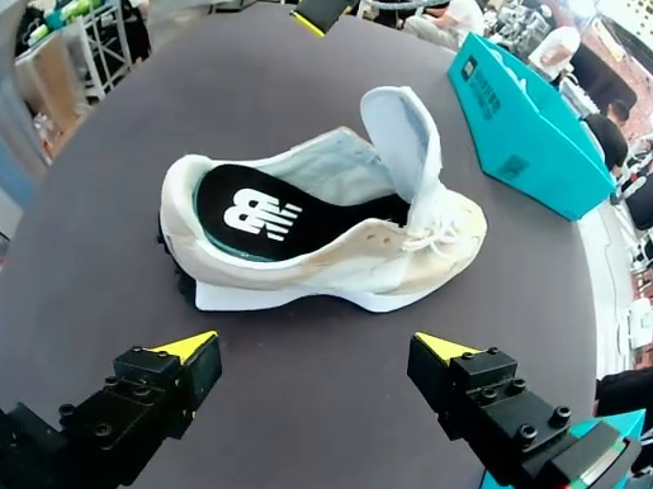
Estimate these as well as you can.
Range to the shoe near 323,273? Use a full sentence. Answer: From the lens, the shoe near 323,273 is about 15.4 centimeters away.
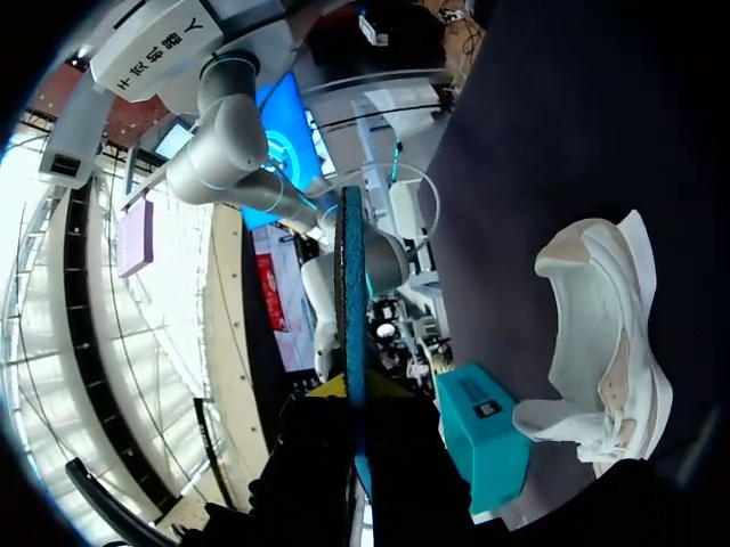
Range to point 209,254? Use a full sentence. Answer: From the lens, point 209,254 is about 540.2 centimeters away.
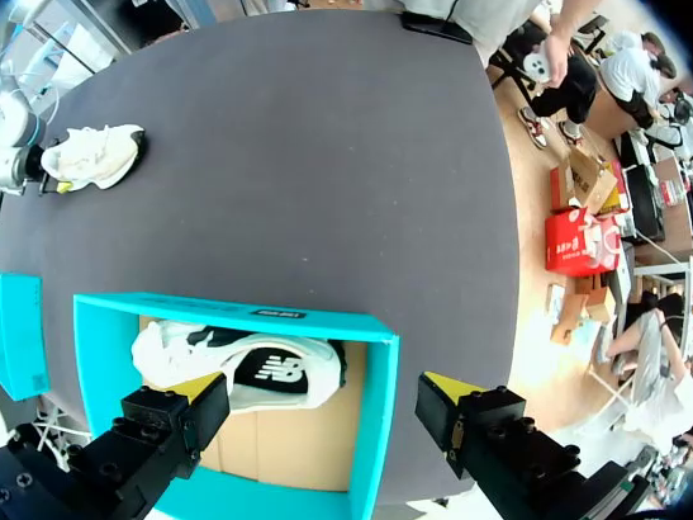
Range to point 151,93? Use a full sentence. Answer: From the lens, point 151,93 is about 37.3 centimeters away.
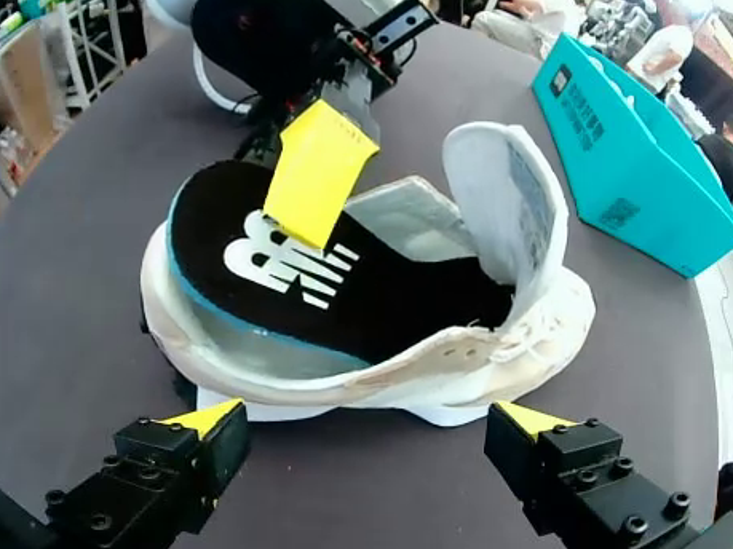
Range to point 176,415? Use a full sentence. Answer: From the lens, point 176,415 is about 17.2 centimeters away.
